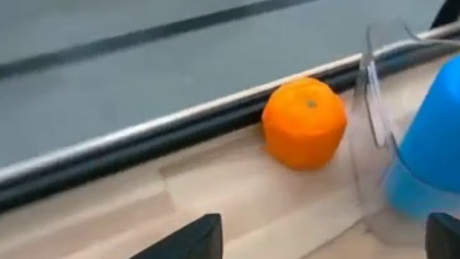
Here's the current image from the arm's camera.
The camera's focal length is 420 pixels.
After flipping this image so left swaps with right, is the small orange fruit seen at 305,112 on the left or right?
left

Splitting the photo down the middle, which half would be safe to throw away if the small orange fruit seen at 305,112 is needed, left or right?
left

